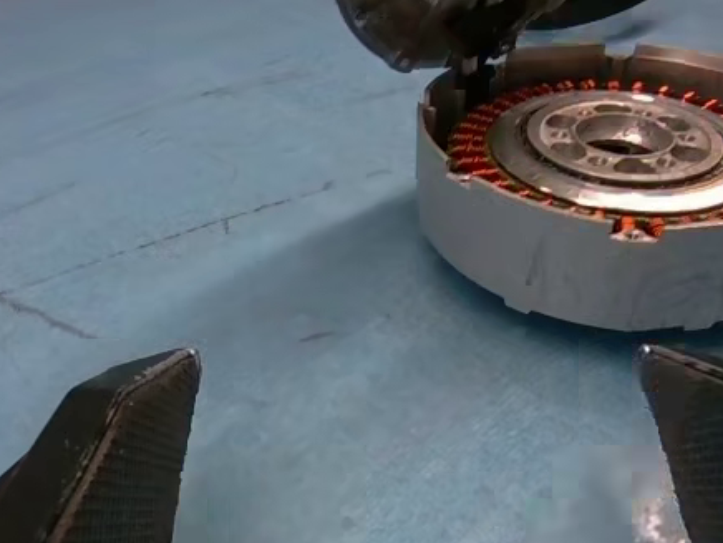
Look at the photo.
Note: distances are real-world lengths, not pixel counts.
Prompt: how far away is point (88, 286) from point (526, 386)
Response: Approx. 10.9cm

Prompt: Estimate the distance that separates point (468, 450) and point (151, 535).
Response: Approx. 5.9cm

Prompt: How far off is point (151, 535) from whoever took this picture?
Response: Approx. 8.4cm

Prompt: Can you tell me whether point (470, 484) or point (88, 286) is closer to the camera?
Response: Point (470, 484)

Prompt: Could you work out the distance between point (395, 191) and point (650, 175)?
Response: Approx. 7.4cm

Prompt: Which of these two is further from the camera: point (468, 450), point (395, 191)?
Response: Point (395, 191)

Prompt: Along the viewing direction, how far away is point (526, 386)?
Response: Approx. 13.1cm

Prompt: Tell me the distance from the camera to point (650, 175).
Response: Approx. 14.1cm

